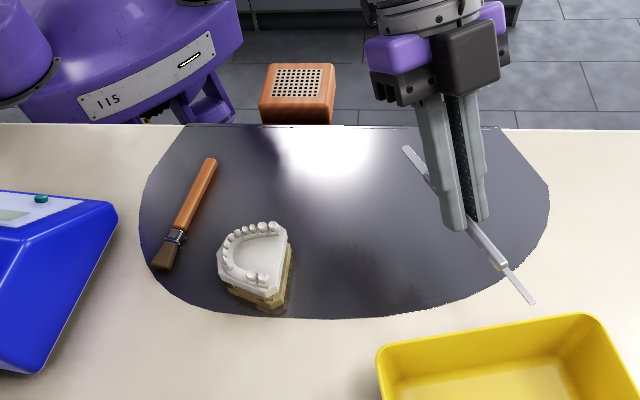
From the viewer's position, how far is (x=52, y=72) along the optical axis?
67.7cm

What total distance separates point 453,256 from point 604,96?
1.692 meters

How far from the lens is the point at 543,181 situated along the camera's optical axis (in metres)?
0.486

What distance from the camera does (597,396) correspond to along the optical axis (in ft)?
1.106

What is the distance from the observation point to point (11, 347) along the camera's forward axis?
1.199ft

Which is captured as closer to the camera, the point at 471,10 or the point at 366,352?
the point at 471,10

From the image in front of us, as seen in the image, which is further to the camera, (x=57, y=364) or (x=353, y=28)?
(x=353, y=28)

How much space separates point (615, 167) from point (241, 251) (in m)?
0.407

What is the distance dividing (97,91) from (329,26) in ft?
5.430

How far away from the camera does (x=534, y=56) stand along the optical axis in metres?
1.924

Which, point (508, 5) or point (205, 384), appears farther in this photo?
point (508, 5)

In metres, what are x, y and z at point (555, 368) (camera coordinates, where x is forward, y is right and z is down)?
(0.373, 0.194, 0.139)

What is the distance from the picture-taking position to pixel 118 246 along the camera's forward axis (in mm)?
486

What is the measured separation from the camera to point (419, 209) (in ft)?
1.572

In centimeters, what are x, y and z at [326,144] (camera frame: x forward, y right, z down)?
(54.5, 0.8, -6.7)

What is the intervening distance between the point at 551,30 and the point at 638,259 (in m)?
1.929

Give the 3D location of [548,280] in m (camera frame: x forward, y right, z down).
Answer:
(0.422, 0.213, 0.075)

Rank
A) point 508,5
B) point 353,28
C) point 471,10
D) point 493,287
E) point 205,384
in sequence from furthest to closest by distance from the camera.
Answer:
point 353,28
point 508,5
point 493,287
point 205,384
point 471,10

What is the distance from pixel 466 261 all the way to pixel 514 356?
0.098 metres

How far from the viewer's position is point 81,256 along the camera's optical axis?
43.6cm

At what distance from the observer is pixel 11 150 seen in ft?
1.931

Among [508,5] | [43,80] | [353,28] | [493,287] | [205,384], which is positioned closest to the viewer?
[205,384]

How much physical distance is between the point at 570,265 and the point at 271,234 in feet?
0.932
